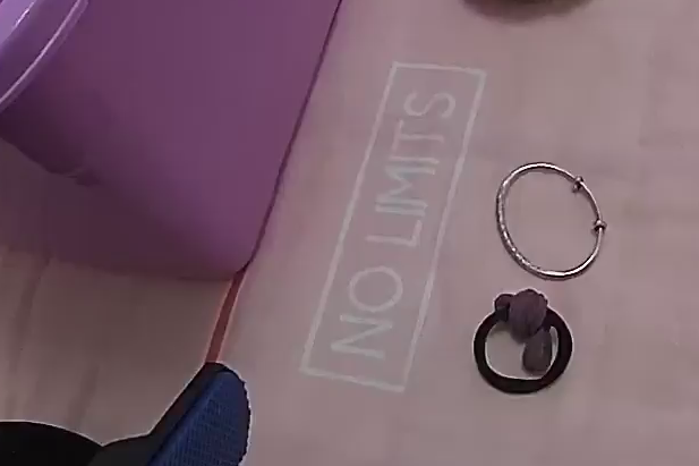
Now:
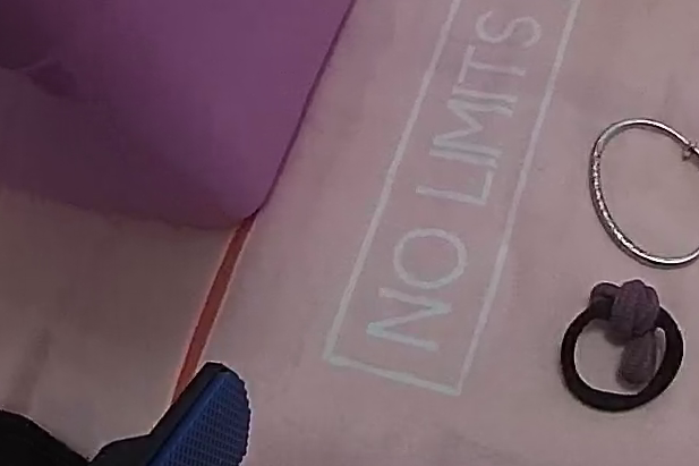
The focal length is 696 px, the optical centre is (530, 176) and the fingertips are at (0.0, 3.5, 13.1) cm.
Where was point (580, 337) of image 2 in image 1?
[489, 337]
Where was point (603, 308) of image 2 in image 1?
[503, 313]
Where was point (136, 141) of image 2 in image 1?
[148, 217]
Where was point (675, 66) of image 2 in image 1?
[567, 118]
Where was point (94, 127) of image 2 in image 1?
[117, 210]
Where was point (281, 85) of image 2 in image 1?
[258, 165]
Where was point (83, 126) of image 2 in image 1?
[107, 209]
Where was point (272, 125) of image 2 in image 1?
[253, 196]
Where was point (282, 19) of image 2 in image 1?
[248, 118]
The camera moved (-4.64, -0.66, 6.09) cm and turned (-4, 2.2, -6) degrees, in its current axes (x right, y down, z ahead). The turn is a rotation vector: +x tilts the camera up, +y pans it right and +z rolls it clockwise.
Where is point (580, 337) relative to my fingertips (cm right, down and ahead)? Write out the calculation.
In image 1: (489, 337)
Lens distortion: small
Corrected for the turn = (489, 337) rotated by (4, -2.2, 6) degrees = (449, 281)
Shift in x = 449 - 580 = -131 px
Pixels from centre = 449 - 530 = -81 px
Depth = (focal length * move right - pixels from centre * move ahead) / shift = (696 * (-4.64) - (-81) * 6.09) / (-131) = (-3229.44 - (-493.29)) / (-131) = -2736.15 / (-131) = 20.9 cm
Right of the camera = (x - centre x) * depth / focal length = (580 - 530) * 20.9 / 696 = 1.5 cm
Down from the camera = (y - centre y) * depth / focal length = (337 - 176) * 20.9 / 696 = 4.8 cm
Offset = (right, down, depth) - fingertips = (1.5, 4.8, 20.9) - (0.0, 3.5, 13.1) = (1.5, 1.3, 7.8) cm
If I closed now, would that point be between the fingertips? no
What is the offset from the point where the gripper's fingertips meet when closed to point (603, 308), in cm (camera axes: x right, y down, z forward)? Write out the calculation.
In image 1: (503, 313)
Lens distortion: small
Corrected for the turn = (503, 313) rotated by (4, -2.2, 6) degrees = (465, 259)
Shift in x = 465 - 603 = -138 px
Pixels from centre = 465 - 530 = -65 px
Depth = (focal length * move right - pixels from centre * move ahead) / shift = (696 * (-4.64) - (-65) * 6.09) / (-138) = (-3229.44 - (-395.85)) / (-138) = -2833.59 / (-138) = 20.5 cm
Right of the camera = (x - centre x) * depth / focal length = (603 - 530) * 20.5 / 696 = 2.2 cm
Down from the camera = (y - centre y) * depth / focal length = (308 - 176) * 20.5 / 696 = 3.9 cm
Offset = (right, down, depth) - fingertips = (2.2, 3.9, 20.5) - (0.0, 3.5, 13.1) = (2.2, 0.4, 7.4) cm
If I closed now, would that point be between the fingertips? no
